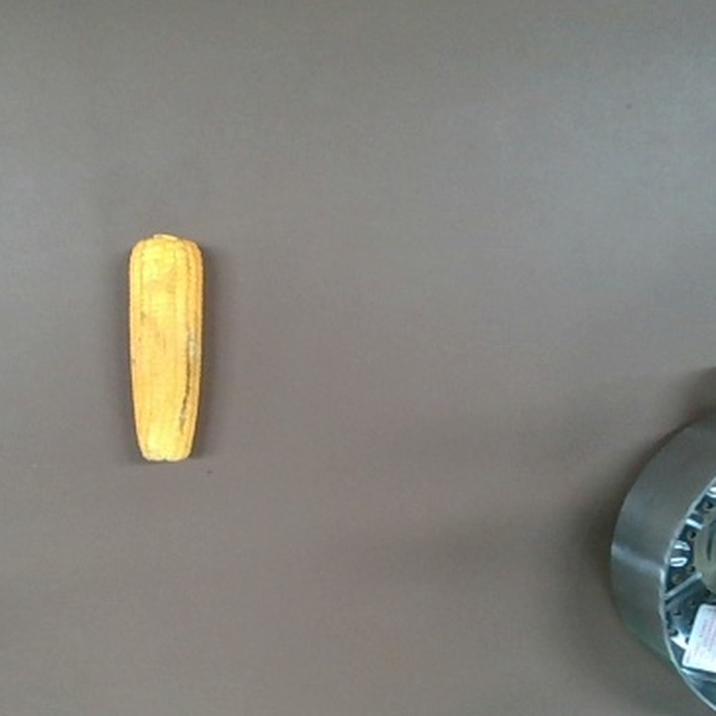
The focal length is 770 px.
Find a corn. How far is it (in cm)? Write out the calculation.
Location: (168, 271)
Opposite edges: (166, 235), (166, 460)
Size in pixels = 460 - 235 = 225 px
Real size ≈ 15.3 cm
Distance from the camera = focal length × real size / size in pixels = 770 × 15.3 / 225 = 52.4 cm
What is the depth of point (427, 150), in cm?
53.2
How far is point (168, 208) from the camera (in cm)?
53.8
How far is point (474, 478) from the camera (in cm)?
58.4
